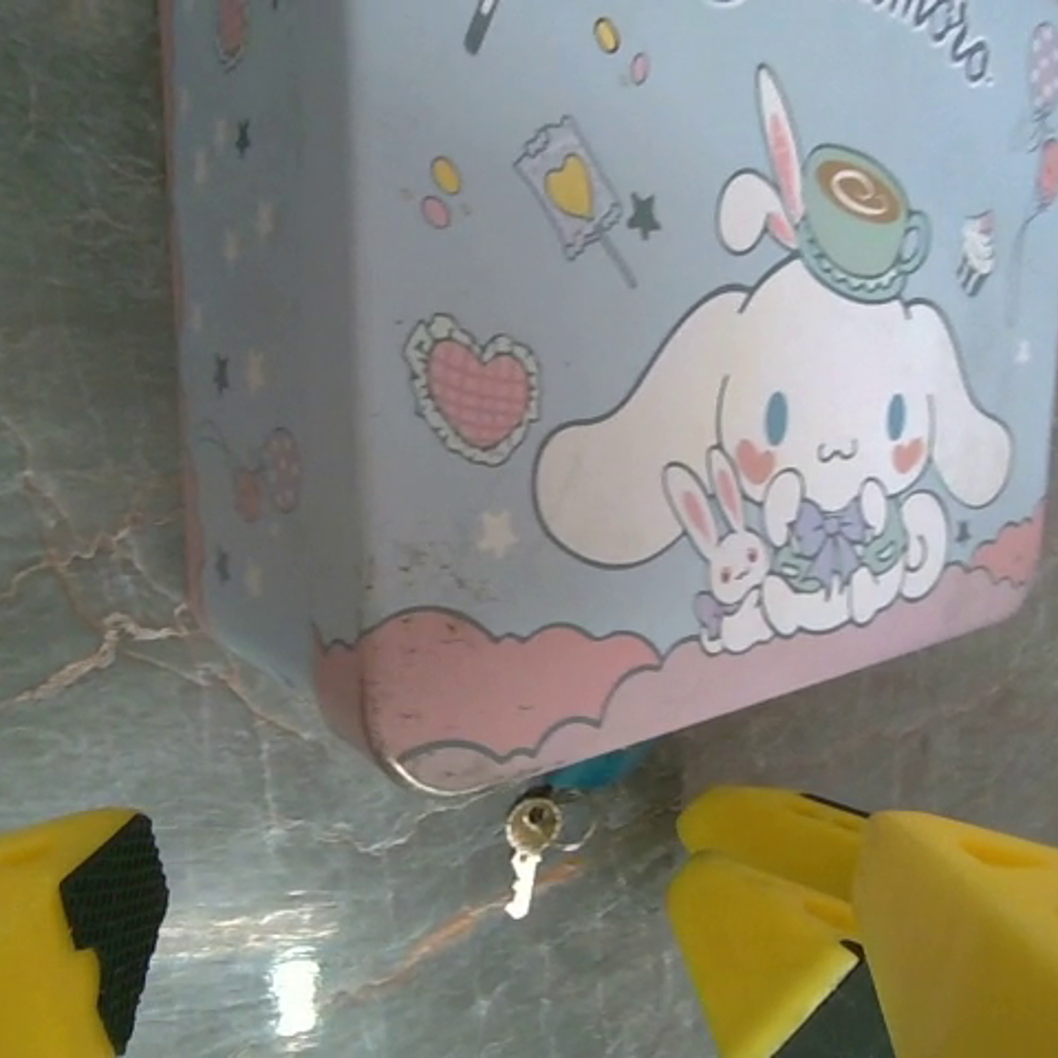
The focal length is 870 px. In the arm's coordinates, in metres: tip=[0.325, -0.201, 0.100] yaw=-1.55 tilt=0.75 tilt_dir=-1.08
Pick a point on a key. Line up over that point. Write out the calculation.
Key: pixel (525, 856)
Spot straight below the gripper: (431, 808)
Error right in the image ≈ 0.075 m
Error up in the image ≈ -0.063 m
Image right, in the arm's axes = (cos(yaw), sin(yaw)) = (cos(-1.55), sin(-1.55)) = (0.021, -1.000)
Image up, in the arm's axes = (-sin(yaw), cos(yaw)) = (1.000, 0.021)
Move = error right × image right + error up × image up = 0.075 × (0.021, -1.000) + (-0.063) × (1.000, 0.021) = (-0.061, -0.076) m
New position = tip + move = (0.325, -0.201) + (-0.061, -0.076) = (0.264, -0.277) m
Distance to move = √((-0.061)² + (-0.076)²) = 0.097 m
Lined up to begin with (within 0.02 m)? 0.097 ≥ 0.02, so no
